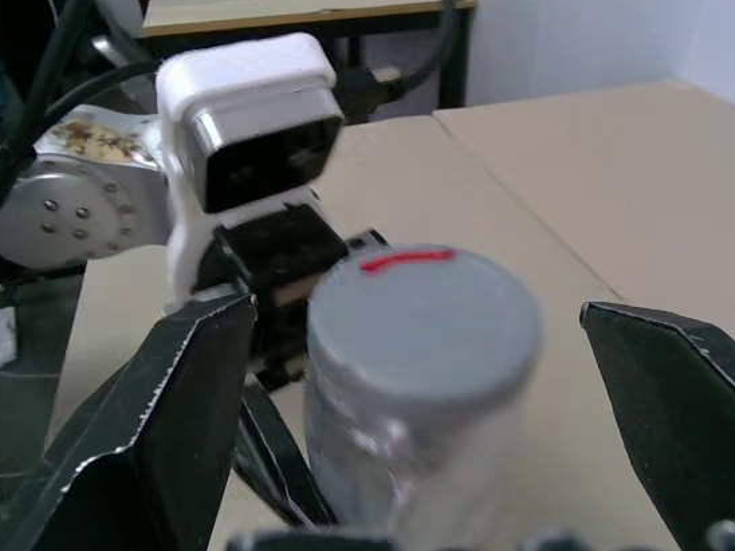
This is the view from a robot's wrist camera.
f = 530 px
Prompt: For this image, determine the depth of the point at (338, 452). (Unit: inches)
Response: 4.2 in from the camera.

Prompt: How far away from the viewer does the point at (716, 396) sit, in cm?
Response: I'd estimate 6.6 cm.

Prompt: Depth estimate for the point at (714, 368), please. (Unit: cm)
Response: About 6.7 cm from the camera.

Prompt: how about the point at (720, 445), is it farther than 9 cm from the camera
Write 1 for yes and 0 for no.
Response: 0

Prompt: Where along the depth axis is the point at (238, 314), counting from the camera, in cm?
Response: The point at (238, 314) sits about 9.3 cm away.

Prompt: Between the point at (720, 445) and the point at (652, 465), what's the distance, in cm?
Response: The distance is about 1.6 cm.

